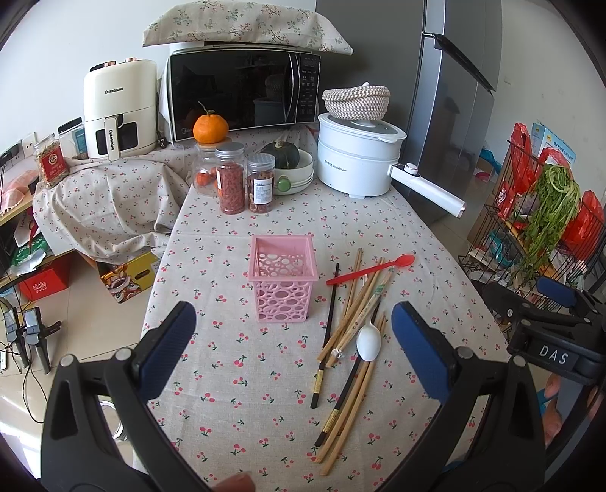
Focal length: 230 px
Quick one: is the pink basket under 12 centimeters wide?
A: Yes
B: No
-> A
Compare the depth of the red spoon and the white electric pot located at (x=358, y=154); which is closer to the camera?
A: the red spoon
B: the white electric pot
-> A
